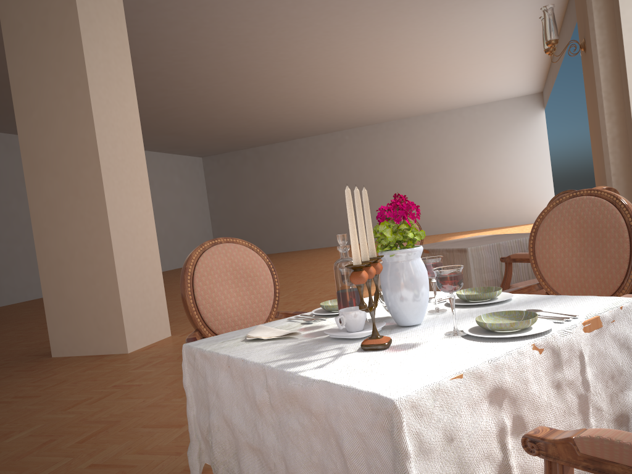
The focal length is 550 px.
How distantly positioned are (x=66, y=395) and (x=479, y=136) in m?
16.2

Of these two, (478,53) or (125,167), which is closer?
(125,167)

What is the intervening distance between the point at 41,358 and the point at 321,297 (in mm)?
3155

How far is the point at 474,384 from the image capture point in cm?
87

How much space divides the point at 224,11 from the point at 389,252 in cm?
728

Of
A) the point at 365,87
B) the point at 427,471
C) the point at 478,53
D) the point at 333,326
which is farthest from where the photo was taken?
the point at 365,87

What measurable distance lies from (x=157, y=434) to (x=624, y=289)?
2.17 metres

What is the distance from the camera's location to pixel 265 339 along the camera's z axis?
1.32 m

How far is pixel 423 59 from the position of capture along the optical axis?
1139 cm

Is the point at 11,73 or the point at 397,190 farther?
the point at 397,190

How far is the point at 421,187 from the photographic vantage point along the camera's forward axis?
18376 millimetres

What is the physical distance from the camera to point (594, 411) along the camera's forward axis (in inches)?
42.7

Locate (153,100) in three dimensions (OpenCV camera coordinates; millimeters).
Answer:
(-3480, -3080, 11756)

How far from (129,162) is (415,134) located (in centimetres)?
1435

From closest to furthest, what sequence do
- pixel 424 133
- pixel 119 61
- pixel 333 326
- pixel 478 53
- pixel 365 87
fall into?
pixel 333 326
pixel 119 61
pixel 478 53
pixel 365 87
pixel 424 133

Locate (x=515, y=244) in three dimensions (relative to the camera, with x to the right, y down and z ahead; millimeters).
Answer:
(1201, 3, 3302)

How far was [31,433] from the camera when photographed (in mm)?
3000

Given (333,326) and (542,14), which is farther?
(542,14)

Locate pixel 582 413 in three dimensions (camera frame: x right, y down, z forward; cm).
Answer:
(51, 33, 106)

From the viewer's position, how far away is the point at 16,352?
18.9 feet

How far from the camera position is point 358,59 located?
10759 mm

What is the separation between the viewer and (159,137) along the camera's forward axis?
16.0 metres

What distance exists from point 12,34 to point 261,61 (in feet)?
18.1
